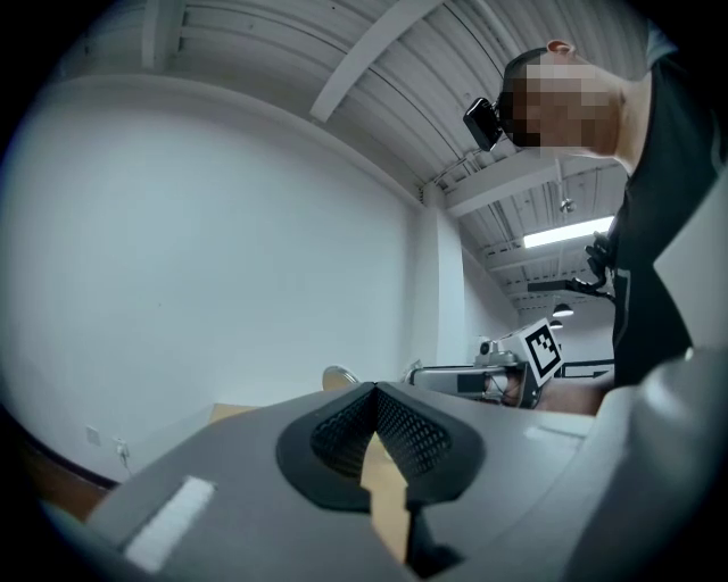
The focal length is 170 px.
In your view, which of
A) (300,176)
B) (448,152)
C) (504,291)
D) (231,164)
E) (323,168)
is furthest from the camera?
(504,291)

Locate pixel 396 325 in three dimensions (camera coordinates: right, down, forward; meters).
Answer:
(0.230, 0.251, 1.254)

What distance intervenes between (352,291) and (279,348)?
0.528 meters

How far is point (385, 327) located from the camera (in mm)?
1186

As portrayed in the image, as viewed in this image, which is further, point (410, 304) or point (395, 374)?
point (410, 304)

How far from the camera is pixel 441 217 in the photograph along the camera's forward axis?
1489mm

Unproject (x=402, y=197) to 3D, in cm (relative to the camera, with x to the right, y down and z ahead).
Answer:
(34.2, -89.0, 146.7)

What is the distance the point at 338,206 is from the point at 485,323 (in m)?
2.628

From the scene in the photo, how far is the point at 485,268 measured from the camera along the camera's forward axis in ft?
8.371

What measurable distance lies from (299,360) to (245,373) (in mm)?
274

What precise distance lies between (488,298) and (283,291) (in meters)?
3.080

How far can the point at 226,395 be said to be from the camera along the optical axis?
590mm

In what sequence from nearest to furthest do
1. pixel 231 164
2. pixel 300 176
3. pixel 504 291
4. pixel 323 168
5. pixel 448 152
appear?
pixel 231 164, pixel 300 176, pixel 323 168, pixel 448 152, pixel 504 291

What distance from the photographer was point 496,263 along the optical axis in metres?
2.546

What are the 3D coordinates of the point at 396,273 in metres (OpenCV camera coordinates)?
(0.240, -0.147, 1.318)

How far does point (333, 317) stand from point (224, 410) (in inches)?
28.03

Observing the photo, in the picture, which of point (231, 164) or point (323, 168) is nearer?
point (231, 164)

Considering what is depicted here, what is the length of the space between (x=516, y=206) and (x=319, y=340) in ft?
8.392

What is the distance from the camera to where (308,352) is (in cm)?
85.7

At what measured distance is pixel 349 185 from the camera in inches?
45.02

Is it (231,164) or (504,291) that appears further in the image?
(504,291)

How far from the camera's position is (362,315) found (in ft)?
3.560

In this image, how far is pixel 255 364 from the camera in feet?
2.283
